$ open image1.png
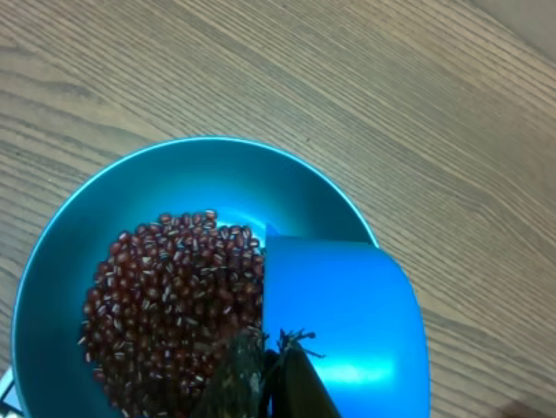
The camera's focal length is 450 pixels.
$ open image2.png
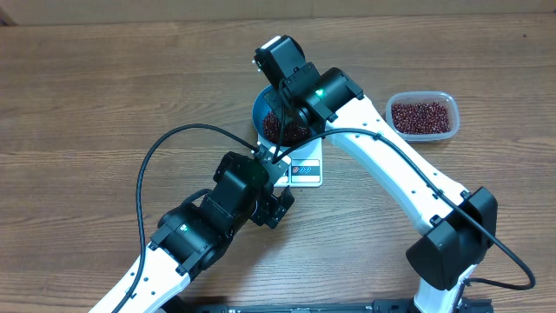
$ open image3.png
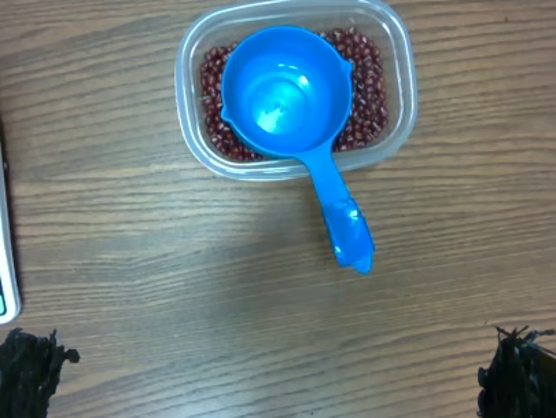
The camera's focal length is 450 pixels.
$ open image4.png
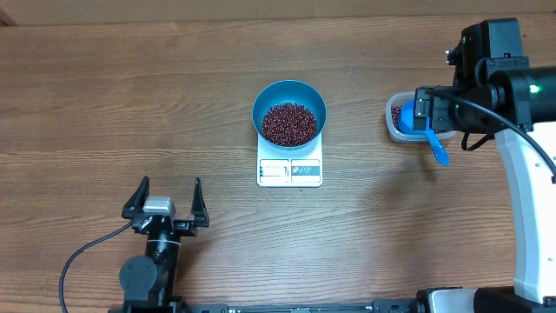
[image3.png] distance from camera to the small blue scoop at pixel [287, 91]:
34 cm
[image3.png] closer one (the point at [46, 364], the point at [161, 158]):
the point at [46, 364]
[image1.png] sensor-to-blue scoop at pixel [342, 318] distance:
11 cm
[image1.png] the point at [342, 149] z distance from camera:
33 cm
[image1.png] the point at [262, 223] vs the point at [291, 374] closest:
the point at [291, 374]
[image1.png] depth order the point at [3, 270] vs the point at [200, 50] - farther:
the point at [200, 50]
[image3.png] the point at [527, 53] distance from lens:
38 cm
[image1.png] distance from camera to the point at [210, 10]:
33 cm
